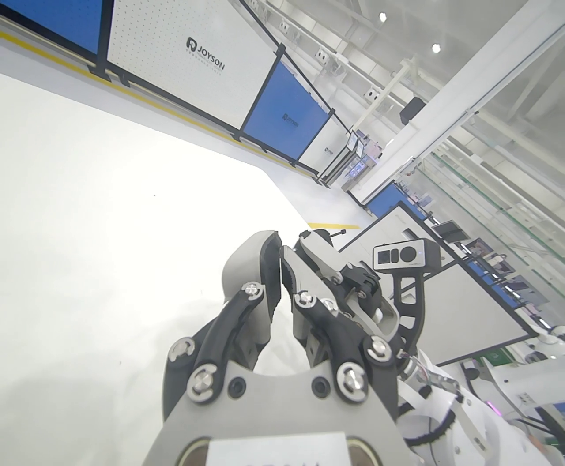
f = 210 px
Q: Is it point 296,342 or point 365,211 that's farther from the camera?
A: Point 365,211.
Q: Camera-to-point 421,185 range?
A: Approximately 14.5ft.
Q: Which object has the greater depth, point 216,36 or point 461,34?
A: Point 461,34.
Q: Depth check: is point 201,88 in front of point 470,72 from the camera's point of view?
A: Yes.
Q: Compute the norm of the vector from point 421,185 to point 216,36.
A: Approximately 15.3ft.
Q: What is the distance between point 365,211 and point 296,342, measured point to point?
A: Approximately 13.4ft.
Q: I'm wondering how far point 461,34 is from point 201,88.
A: Approximately 13.7ft.
